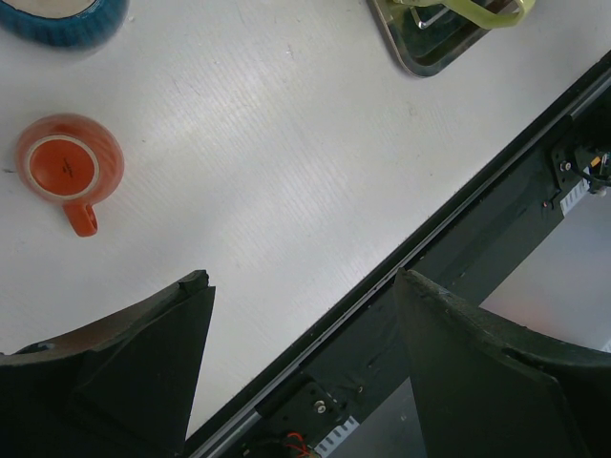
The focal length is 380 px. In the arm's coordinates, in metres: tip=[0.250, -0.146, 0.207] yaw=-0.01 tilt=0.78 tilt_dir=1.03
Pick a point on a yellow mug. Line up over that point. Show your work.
Yellow mug: at (493, 21)
Where the gripper would land: (206, 207)
Gap right in the image ≈ 0.229 m
Gap up in the image ≈ 0.150 m
Image right, in the arm's axes = (cos(yaw), sin(yaw)) = (cos(-0.01), sin(-0.01)) = (1.000, -0.010)
Image up, in the arm's axes = (-sin(yaw), cos(yaw)) = (0.010, 1.000)
Move = gap right × image right + gap up × image up = 0.229 × (1.000, -0.010) + 0.150 × (0.010, 1.000) = (0.231, 0.148) m
Target = tip + move = (0.250, -0.146) + (0.231, 0.148) = (0.481, 0.002) m
Length of the move = √(0.231² + 0.148²) = 0.274 m
Lined up before the move (within 0.02 m)? 0.274 ≥ 0.02, so no
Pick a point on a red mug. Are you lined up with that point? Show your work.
Red mug: at (69, 159)
Where the gripper would land: (206, 207)
Gap right in the image ≈ -0.088 m
Gap up in the image ≈ 0.043 m
Image right, in the arm's axes = (cos(yaw), sin(yaw)) = (cos(-0.01), sin(-0.01)) = (1.000, -0.010)
Image up, in the arm's axes = (-sin(yaw), cos(yaw)) = (0.010, 1.000)
Move = gap right × image right + gap up × image up = -0.088 × (1.000, -0.010) + 0.043 × (0.010, 1.000) = (-0.088, 0.044) m
Target = tip + move = (0.250, -0.146) + (-0.088, 0.044) = (0.162, -0.102) m
Length of the move = √((-0.088)² + 0.044²) = 0.098 m
Lined up (within 0.02 m)? 0.098 ≥ 0.02, so no
